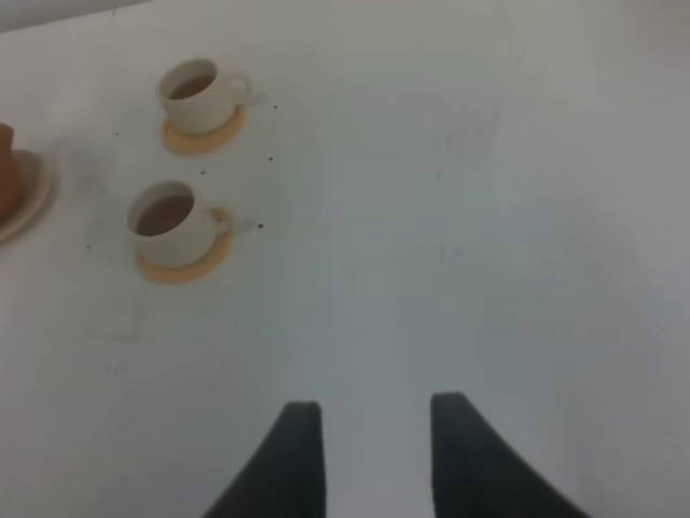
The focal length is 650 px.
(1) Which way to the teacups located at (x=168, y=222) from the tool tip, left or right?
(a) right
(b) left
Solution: b
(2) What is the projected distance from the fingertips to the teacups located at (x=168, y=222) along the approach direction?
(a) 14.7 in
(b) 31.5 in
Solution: a
